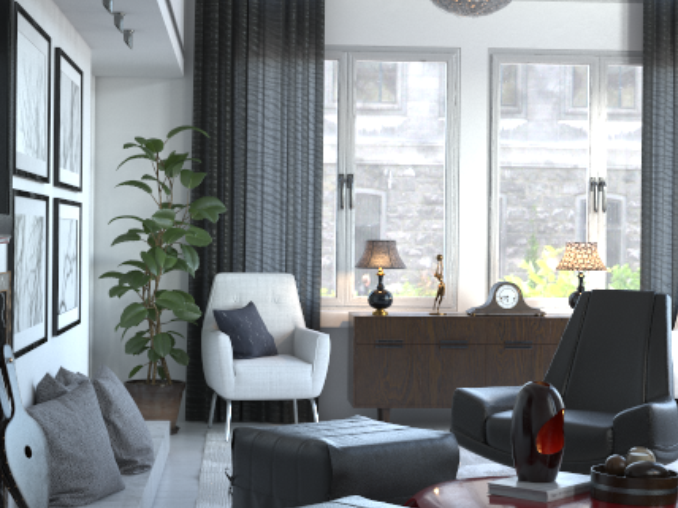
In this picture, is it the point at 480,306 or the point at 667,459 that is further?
the point at 480,306

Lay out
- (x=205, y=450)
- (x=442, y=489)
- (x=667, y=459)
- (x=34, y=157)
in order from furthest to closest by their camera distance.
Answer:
(x=205, y=450) > (x=667, y=459) > (x=34, y=157) > (x=442, y=489)

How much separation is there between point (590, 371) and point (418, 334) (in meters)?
1.81

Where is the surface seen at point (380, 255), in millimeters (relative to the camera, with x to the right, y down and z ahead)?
(220, 8, 7372)

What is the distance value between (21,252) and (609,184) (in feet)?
14.3

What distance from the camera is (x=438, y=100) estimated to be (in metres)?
7.86

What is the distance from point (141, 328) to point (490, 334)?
1.92 metres

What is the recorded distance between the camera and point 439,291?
7.49 metres

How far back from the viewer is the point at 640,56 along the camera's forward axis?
26.0 ft

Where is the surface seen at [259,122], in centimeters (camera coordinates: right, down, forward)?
(-44, -72, 766)

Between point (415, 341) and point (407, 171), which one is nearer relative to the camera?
point (415, 341)

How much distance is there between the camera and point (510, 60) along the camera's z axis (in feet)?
25.8

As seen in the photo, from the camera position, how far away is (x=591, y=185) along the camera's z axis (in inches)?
311

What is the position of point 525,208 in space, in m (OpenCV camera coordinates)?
(1.05, -0.26, 7.90)

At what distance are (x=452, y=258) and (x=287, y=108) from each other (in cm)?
125

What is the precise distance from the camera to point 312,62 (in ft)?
25.2

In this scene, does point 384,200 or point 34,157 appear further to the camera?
point 384,200

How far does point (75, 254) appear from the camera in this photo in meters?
5.84

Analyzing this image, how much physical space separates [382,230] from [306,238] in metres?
0.46

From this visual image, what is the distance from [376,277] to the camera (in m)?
7.84

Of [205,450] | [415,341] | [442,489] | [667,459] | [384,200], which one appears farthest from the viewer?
[384,200]

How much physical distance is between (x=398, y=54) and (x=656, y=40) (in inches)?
56.4

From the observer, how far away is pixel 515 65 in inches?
310
